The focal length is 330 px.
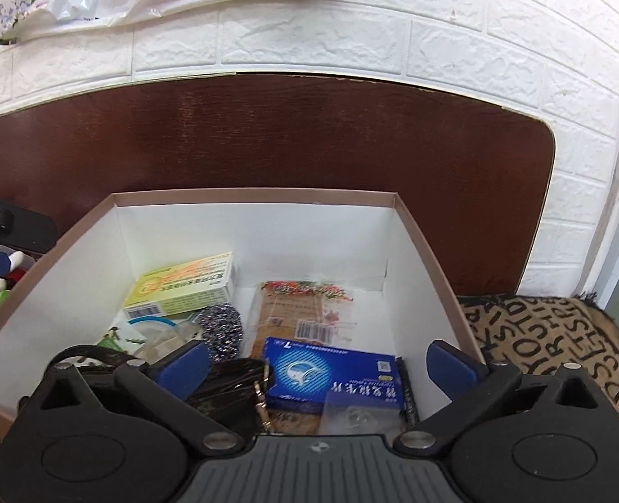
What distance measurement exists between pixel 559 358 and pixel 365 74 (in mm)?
373

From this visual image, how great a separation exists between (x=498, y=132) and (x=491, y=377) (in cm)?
31.6

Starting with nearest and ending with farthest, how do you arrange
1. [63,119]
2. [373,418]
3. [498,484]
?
[498,484], [373,418], [63,119]

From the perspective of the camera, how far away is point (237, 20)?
0.283 meters

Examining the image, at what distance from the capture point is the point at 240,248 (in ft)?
1.146

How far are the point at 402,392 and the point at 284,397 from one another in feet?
0.301

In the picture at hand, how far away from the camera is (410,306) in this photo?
26.3 centimetres

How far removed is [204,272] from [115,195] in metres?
0.130

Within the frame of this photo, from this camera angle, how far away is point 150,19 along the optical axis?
268mm

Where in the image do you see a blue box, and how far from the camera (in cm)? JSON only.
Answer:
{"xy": [333, 382], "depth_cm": 23.5}

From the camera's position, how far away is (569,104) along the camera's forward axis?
1.069 feet

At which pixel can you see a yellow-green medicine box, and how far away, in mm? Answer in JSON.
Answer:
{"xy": [182, 288], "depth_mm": 310}

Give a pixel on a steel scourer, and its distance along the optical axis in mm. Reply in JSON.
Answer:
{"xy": [222, 330], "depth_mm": 272}

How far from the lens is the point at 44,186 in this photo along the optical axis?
0.318 metres

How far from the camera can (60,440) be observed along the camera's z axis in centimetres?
4.3

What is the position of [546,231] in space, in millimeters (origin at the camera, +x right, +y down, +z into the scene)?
(355, -34, 414)

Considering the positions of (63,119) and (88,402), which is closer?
(88,402)

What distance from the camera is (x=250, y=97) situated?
292 millimetres

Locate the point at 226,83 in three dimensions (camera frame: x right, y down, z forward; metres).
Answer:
(-0.080, -0.160, 0.285)

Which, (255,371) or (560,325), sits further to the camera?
(560,325)

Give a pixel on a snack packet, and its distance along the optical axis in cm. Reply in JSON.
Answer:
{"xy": [299, 312], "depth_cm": 32.0}

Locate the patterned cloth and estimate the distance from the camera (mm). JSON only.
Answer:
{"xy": [580, 344], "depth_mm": 292}
